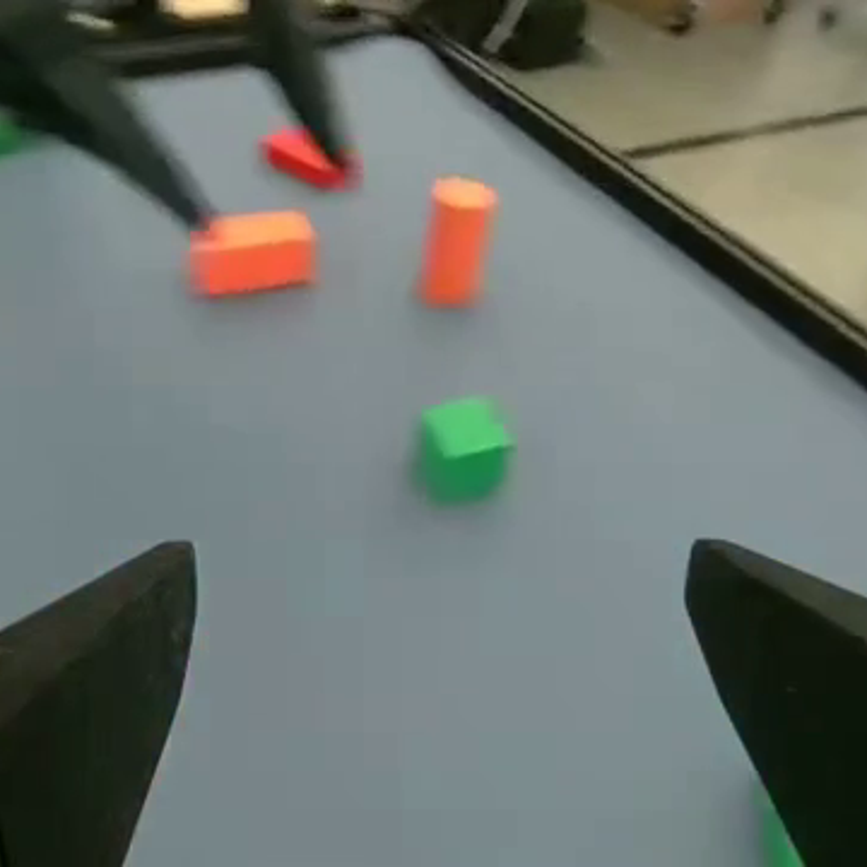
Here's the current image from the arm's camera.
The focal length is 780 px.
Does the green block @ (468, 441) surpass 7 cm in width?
no
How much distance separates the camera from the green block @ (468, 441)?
31.5 cm
